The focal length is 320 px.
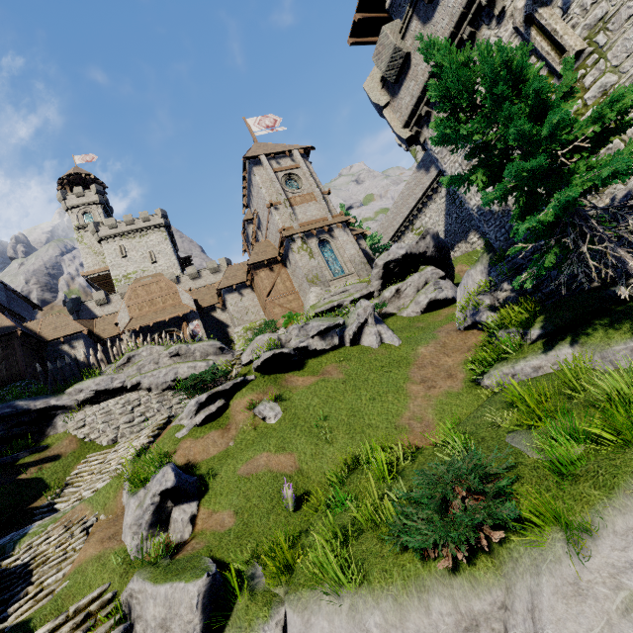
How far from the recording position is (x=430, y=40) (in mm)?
9359

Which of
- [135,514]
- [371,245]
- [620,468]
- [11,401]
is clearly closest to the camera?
[620,468]

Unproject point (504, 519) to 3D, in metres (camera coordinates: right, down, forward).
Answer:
(2.51, 2.71, 4.22)

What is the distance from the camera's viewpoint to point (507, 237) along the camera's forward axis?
13109 mm

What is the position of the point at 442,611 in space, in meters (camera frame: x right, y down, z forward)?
(1.73, 4.06, 4.35)

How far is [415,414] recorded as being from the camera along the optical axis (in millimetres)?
10844

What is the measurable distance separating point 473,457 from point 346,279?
22.5 m

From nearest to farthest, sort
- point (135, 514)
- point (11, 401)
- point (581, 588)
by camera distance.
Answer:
point (581, 588) → point (135, 514) → point (11, 401)

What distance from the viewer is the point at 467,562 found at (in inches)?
178

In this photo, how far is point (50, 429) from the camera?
16.6 meters

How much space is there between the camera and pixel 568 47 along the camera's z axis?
9383 millimetres

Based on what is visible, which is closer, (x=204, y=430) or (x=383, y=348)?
(x=204, y=430)

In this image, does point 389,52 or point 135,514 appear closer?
point 135,514

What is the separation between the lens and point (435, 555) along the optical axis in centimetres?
477

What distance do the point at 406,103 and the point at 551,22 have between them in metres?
6.18

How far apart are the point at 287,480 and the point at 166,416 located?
23.0 feet

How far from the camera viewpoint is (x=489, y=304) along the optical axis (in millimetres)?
13359

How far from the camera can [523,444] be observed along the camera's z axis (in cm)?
584

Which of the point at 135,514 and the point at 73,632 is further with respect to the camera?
the point at 135,514

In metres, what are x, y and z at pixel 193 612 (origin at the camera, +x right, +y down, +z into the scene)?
(-2.23, 5.37, 5.74)

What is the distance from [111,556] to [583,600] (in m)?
9.96

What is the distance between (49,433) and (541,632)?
69.5 ft

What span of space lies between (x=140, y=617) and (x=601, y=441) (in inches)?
369
